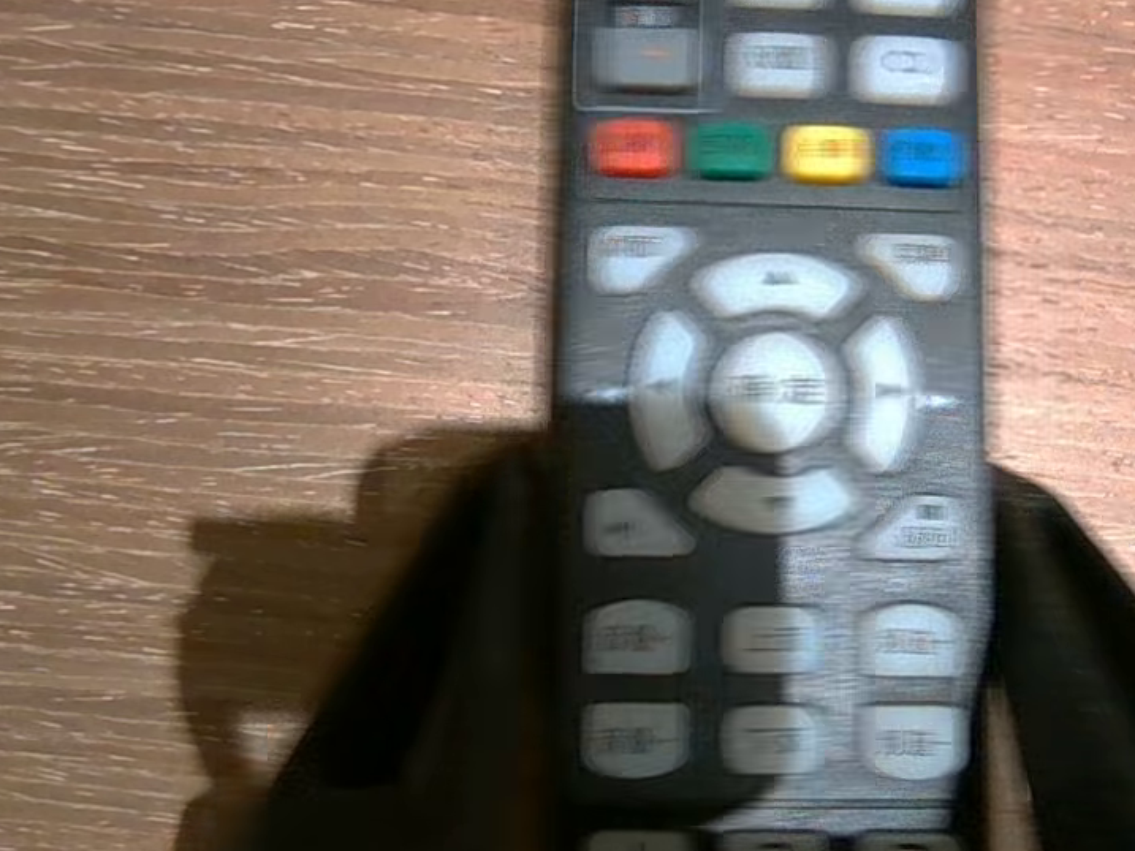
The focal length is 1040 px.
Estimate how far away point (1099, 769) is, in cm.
6.6
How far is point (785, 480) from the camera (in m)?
0.090
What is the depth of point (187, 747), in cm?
12.8
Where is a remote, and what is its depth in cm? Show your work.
Position in the image: (768, 298)
Endpoints: (567, 505), (988, 507)
Size in the image = √((988 − 567)² + (507 − 505)²) = 421 px
True size ≈ 3.7 cm
Distance from the camera = focal length × true size ÷ size in the image = 1040 × 3.7 ÷ 421 = 9.1 cm
